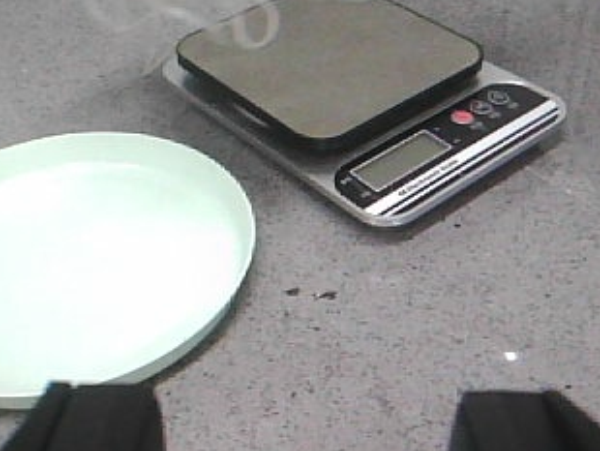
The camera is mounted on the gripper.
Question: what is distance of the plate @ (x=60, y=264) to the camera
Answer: about 461 mm

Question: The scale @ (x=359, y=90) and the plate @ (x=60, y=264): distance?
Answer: about 180 mm

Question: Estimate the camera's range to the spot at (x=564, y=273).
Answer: about 447 mm

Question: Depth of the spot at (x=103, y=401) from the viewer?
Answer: about 105 mm

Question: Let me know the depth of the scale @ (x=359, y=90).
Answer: about 510 mm

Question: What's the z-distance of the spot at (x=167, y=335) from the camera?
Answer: about 416 mm

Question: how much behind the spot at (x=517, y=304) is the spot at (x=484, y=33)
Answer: about 192 mm

